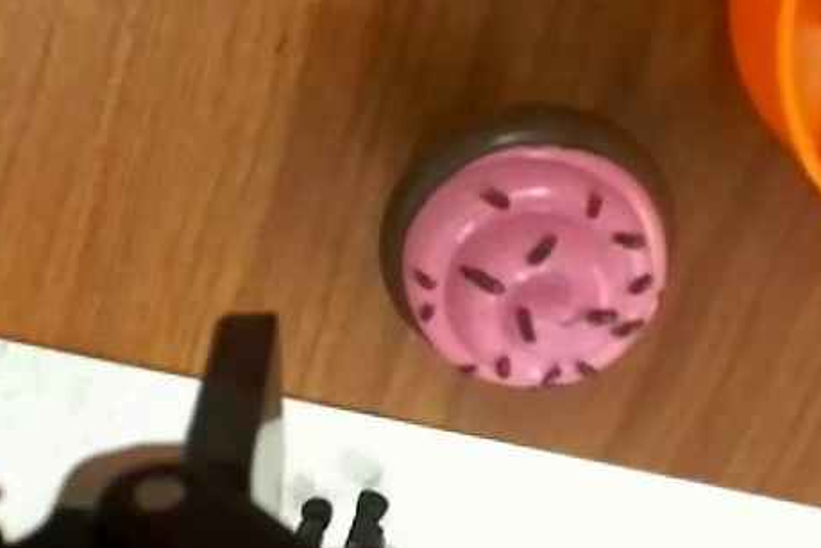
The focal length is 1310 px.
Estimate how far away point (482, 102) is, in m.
0.240
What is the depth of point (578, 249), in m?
0.204
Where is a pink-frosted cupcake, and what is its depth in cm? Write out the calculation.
Position in the image: (523, 253)
Endpoints: (381, 246), (666, 246)
Apparent size = 666 - 381 = 285 px
Physical size: about 4.6 cm
Distance from the camera = focal length * physical size / apparent size = 1310 * 4.6 / 285 = 21.1 cm
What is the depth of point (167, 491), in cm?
11.5
